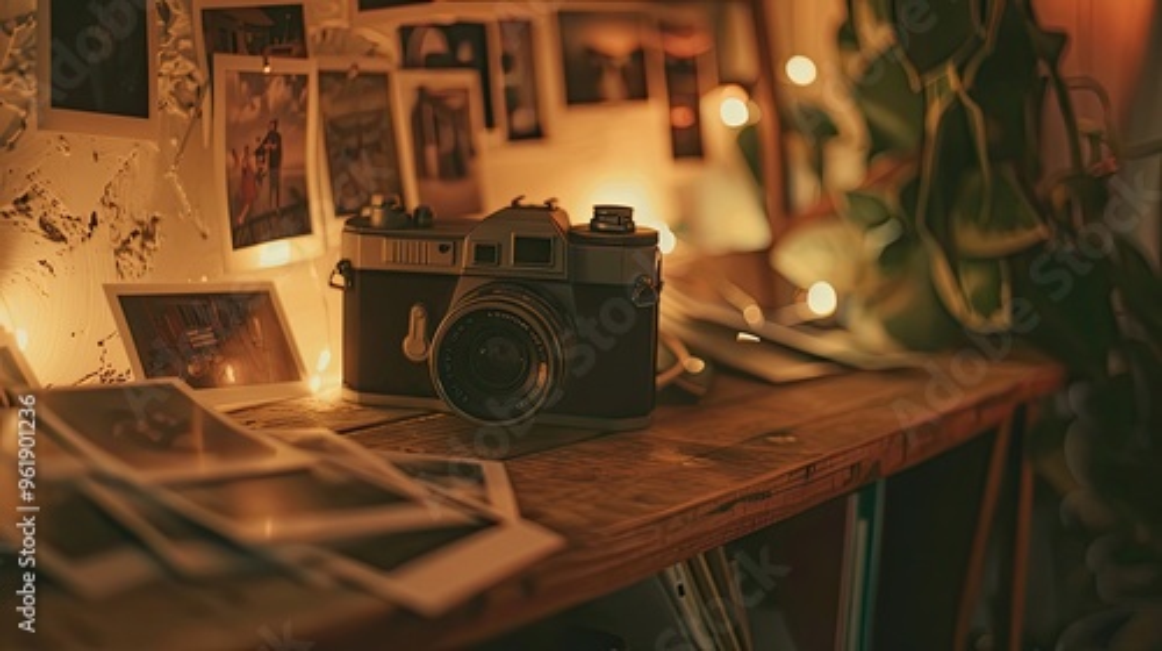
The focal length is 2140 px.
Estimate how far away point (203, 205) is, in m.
0.95
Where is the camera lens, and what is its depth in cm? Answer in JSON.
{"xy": [498, 354], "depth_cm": 89.3}
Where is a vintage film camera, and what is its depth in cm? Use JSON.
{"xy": [503, 315], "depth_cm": 88.5}
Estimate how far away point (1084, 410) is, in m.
1.08
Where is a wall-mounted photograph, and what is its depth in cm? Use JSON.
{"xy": [266, 152], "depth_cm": 97.3}
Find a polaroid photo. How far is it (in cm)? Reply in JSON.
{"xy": [307, 505], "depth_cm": 75.1}
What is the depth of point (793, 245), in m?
1.15
